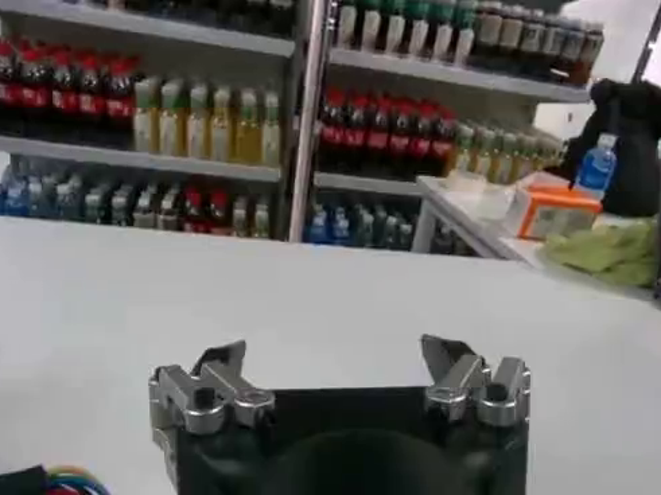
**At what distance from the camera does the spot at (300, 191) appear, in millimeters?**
1281

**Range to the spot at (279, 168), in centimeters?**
136.3

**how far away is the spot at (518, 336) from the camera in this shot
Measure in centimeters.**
50.7

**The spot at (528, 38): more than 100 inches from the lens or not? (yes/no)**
No

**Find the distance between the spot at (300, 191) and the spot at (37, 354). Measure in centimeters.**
97.2

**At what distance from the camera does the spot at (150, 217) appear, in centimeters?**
134.5

